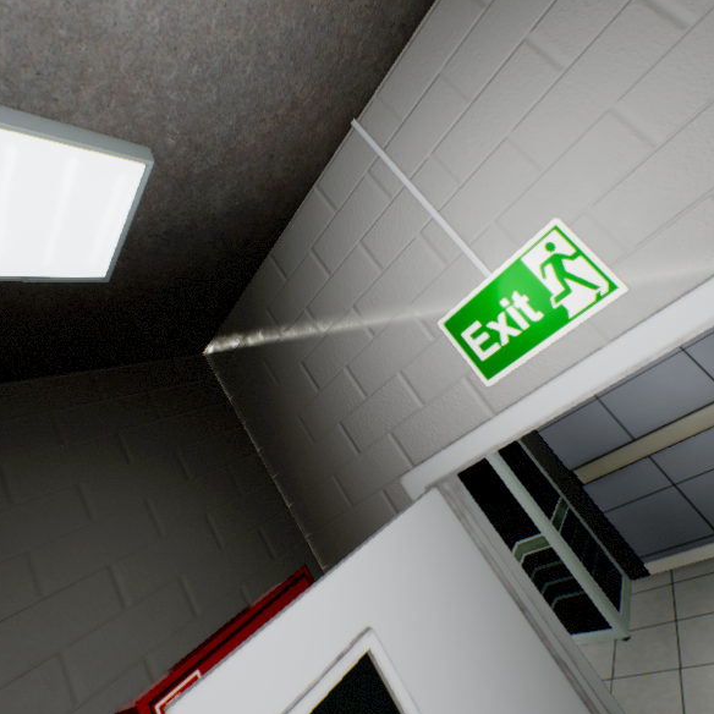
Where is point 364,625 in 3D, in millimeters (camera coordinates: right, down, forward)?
(20, 742, 1106)

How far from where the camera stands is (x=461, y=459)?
141 centimetres

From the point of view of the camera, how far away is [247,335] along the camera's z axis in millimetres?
2033

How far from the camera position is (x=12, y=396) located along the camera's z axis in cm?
154

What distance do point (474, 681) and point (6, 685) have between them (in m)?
1.34

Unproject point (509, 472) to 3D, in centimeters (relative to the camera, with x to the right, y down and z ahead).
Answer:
(147, 111, 388)

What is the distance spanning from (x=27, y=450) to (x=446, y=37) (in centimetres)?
210

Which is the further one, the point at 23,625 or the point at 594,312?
the point at 23,625

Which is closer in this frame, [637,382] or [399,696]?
[399,696]

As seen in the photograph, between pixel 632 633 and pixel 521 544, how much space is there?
3.29ft

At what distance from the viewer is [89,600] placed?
133 cm

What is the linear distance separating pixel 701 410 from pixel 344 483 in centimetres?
353

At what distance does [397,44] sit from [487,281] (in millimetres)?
871

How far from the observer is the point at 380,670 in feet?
3.48

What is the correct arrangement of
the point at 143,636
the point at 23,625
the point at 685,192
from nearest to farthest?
the point at 685,192 → the point at 23,625 → the point at 143,636

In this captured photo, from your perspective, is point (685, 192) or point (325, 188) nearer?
point (685, 192)

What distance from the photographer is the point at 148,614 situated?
141 centimetres

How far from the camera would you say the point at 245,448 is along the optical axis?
2.08 metres

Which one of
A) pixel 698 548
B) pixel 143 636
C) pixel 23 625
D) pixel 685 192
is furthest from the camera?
pixel 698 548

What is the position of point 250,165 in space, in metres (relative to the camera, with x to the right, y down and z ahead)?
(-0.39, -0.69, 1.37)

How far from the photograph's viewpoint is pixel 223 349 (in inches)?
85.5

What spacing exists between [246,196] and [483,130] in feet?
2.85

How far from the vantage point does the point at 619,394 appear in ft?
12.9
